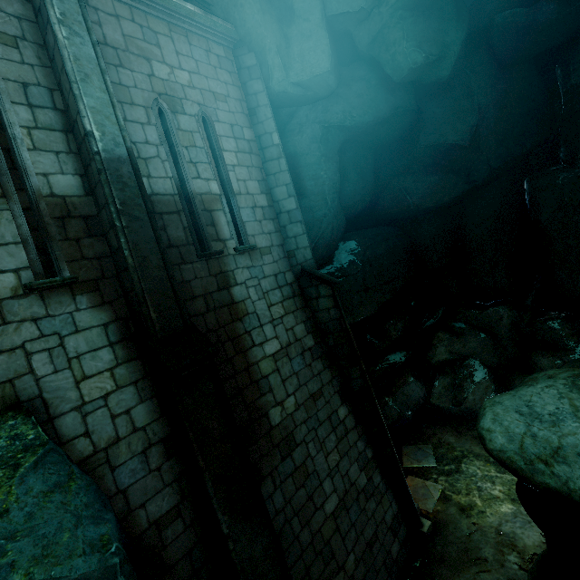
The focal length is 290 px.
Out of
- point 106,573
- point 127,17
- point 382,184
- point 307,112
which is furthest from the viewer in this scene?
point 382,184

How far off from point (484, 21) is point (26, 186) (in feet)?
40.1

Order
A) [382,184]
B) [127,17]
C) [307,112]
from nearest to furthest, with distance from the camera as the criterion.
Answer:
[127,17], [307,112], [382,184]

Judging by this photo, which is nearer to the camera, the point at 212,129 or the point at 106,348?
the point at 106,348

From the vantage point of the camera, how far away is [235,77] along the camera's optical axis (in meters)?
7.09

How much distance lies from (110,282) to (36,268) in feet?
2.90

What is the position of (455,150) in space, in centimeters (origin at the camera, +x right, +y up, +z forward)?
(597, 502, 1046)

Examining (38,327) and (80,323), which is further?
(80,323)

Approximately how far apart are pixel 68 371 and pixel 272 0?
8738 millimetres

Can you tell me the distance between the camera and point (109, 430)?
13.5 feet

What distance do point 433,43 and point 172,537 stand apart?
11398mm

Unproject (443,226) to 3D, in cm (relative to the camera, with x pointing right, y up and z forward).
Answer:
(659, 274, 1244)

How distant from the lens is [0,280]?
3.70 meters

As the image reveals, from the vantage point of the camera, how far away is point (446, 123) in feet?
33.1

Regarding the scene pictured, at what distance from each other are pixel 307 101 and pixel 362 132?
2227 millimetres

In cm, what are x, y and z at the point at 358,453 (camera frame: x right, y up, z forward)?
(172, -411, 729)

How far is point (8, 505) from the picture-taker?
242cm

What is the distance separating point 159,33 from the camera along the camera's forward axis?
5828mm

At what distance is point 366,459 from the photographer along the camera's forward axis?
742cm

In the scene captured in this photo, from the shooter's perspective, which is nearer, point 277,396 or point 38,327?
point 38,327

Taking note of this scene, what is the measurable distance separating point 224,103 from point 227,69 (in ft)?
3.24

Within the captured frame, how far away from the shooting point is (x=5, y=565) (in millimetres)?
2104

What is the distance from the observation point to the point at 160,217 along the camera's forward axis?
5.28m
